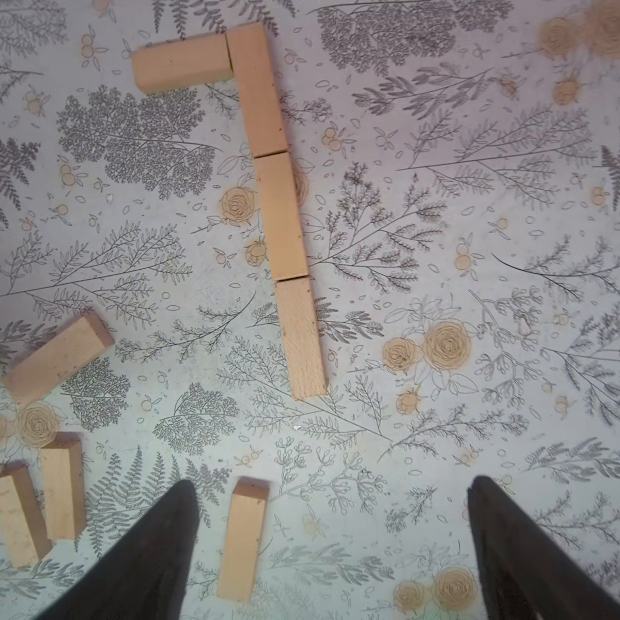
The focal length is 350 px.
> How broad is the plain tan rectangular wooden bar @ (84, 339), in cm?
3.1 cm
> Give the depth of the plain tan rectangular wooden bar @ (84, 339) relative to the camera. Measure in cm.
28.6 cm
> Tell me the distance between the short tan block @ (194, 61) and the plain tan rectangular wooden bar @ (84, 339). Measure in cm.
22.4 cm
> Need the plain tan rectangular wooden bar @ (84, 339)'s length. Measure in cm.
9.4 cm
